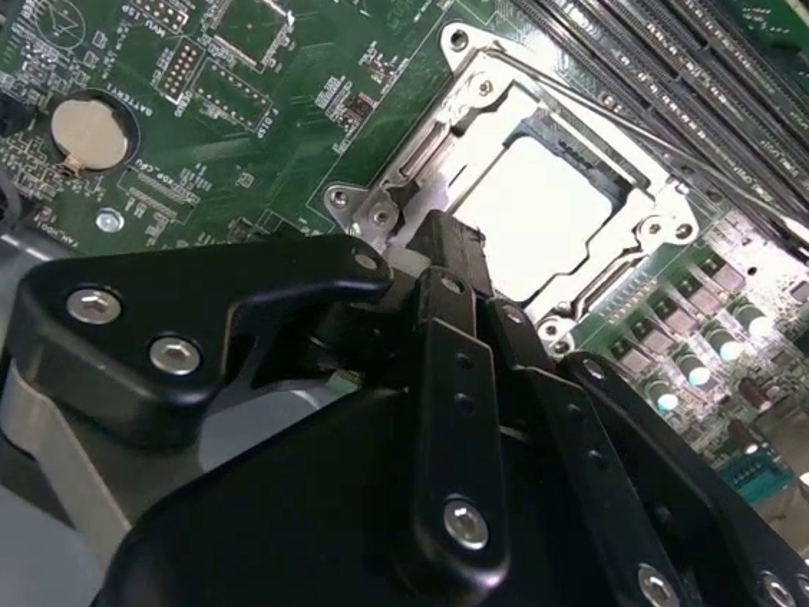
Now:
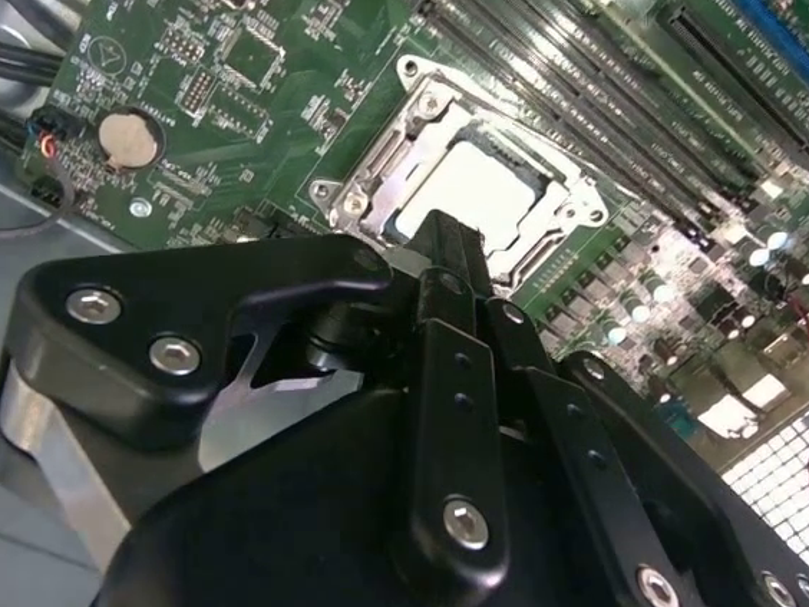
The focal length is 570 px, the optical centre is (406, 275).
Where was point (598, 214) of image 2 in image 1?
[686, 229]
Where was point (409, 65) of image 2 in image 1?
[457, 36]
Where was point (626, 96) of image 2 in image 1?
[737, 78]
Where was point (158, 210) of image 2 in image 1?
[132, 223]
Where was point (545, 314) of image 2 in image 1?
[611, 350]
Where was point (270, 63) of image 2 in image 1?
[275, 33]
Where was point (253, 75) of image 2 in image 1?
[252, 49]
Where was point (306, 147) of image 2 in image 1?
[320, 143]
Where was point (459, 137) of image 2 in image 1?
[520, 131]
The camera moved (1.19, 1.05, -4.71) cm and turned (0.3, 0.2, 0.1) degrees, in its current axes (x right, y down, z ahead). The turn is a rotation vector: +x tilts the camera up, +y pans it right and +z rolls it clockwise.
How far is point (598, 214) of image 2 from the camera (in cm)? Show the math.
Same point in image 1: (686, 229)
Lens distortion: small
Without the rotation = (686, 229) rotated by (-0.3, -0.2, -0.1) degrees = (683, 232)
Shift in x = 683 - 598 = 85 px
Pixels from centre = 683 - 406 = 277 px
Depth = (focal length * move right - pixels from centre * move ahead) / shift = (570 * 1.19 - 277 * (-4.71)) / 85 = (678.3 - (-1304.67)) / 85 = 1982.97 / 85 = 23.3 cm
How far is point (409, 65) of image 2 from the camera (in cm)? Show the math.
Same point in image 1: (457, 36)
Lens distortion: small
Without the rotation = (457, 36) rotated by (-0.3, -0.2, -0.1) degrees = (454, 39)
Shift in x = 454 - 409 = 45 px
Pixels from centre = 454 - 406 = 48 px
Depth = (focal length * move right - pixels from centre * move ahead) / shift = (570 * 1.19 - 48 * (-4.71)) / 45 = (678.3 - (-226.08)) / 45 = 904.38 / 45 = 20.1 cm
